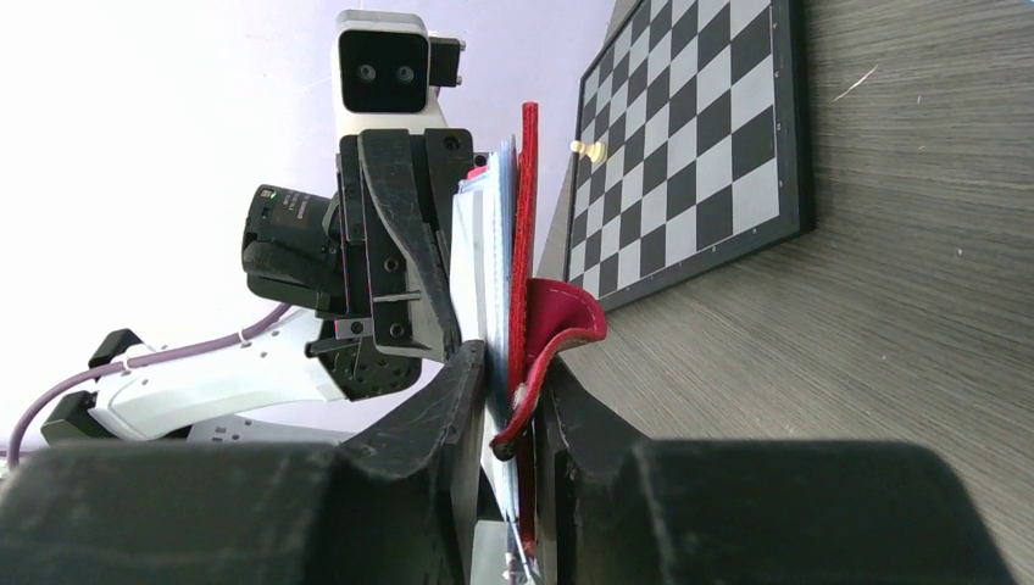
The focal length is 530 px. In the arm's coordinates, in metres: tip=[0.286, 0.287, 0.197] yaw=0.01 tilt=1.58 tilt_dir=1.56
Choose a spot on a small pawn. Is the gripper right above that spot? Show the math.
Small pawn: at (594, 151)
Spot straight below the gripper: (959, 451)
Error right in the image ≈ -0.143 m
Error up in the image ≈ 0.372 m
Image right, in the arm's axes = (cos(yaw), sin(yaw)) = (cos(0.01), sin(0.01)) = (1.000, 0.010)
Image up, in the arm's axes = (-sin(yaw), cos(yaw)) = (-0.010, 1.000)
Move = error right * image right + error up * image up = -0.143 * (1.000, 0.010) + 0.372 * (-0.010, 1.000) = (-0.147, 0.371) m
New position = tip + move = (0.286, 0.287) + (-0.147, 0.371) = (0.139, 0.658) m
Length of the move = sqrt((-0.147)^2 + 0.371^2) = 0.399 m
Lined up (within 0.02 m)? 0.399 >= 0.02, so no
